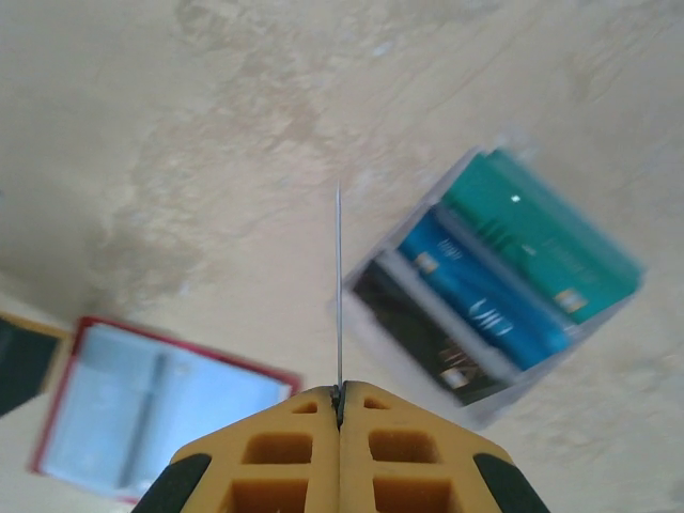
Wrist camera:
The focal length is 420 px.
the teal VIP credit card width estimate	40 millimeters.
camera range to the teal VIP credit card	201 millimeters.
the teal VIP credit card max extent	92 millimeters.
